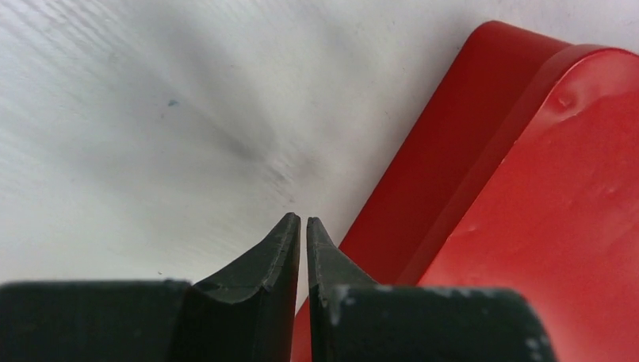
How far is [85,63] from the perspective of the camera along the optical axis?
11.1 cm

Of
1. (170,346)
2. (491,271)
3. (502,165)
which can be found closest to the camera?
(170,346)

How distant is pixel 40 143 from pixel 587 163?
0.648 ft

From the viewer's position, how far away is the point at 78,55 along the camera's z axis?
0.109m

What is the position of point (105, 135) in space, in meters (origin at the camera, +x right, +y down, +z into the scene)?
(-0.080, -0.017, 0.126)

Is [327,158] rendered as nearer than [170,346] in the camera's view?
No

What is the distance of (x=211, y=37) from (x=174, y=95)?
25 mm

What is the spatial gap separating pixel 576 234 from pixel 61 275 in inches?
8.93

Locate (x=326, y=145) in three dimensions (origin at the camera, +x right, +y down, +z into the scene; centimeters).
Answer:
(0.3, -1.7, 16.5)

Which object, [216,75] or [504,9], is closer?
[216,75]

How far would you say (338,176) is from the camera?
0.179 metres

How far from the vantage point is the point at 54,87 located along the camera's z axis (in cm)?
11.2

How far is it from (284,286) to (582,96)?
111mm

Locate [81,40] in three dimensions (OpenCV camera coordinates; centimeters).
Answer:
(-7.6, -4.5, 10.7)

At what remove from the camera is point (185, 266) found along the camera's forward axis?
7.02 inches

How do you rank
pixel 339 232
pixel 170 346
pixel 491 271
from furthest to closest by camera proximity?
pixel 339 232 > pixel 491 271 > pixel 170 346

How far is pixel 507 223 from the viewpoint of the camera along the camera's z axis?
0.131 metres

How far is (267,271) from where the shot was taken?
85 mm

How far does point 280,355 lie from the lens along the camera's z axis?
9.1cm

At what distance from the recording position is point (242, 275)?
0.080 m

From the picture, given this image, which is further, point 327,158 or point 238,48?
point 327,158

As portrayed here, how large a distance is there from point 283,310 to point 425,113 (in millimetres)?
118

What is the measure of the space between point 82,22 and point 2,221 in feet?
0.284
